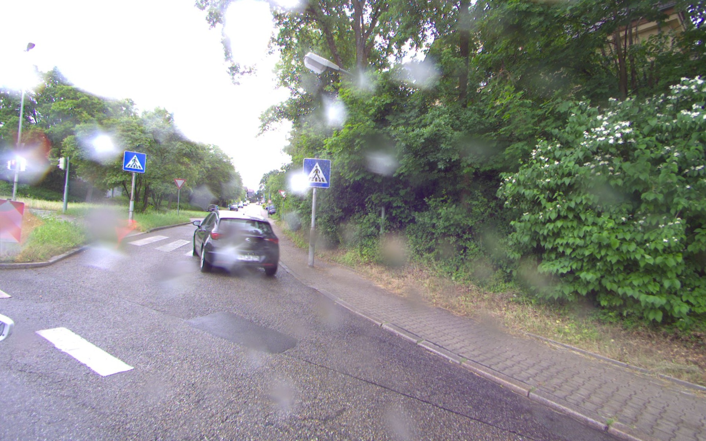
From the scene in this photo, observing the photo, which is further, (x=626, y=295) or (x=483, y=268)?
(x=483, y=268)

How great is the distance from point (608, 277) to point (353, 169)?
730 cm

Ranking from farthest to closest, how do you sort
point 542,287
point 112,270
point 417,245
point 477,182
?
point 477,182 → point 417,245 → point 112,270 → point 542,287

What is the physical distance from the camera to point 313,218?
52.1 feet

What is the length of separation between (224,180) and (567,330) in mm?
66794

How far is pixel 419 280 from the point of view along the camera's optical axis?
8853 mm

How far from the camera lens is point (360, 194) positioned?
12215 mm

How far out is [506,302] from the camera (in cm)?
718

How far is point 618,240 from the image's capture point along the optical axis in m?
5.35

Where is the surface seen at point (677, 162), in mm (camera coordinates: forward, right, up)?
(4961, 4414, 895)

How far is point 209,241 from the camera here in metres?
7.72

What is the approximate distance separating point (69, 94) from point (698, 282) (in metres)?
51.2

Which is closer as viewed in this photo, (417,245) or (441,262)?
(441,262)

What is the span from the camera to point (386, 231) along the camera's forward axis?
1076cm

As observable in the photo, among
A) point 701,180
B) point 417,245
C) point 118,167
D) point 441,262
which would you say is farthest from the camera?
point 118,167

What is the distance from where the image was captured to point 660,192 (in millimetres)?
4938

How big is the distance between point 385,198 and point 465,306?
14.5ft

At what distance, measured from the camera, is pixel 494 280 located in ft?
25.4

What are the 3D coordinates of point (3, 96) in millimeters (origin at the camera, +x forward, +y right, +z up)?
(38708, -37459, 13779)

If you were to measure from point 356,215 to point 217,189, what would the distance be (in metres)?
59.6

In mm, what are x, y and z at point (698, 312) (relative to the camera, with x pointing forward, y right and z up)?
(4976, 4718, -1078)

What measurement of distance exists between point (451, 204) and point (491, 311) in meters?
3.57

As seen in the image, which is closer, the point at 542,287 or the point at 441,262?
the point at 542,287
